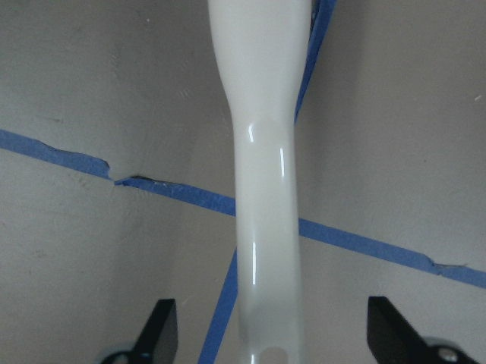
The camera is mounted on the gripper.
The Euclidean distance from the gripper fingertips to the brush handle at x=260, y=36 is 0.117 m.
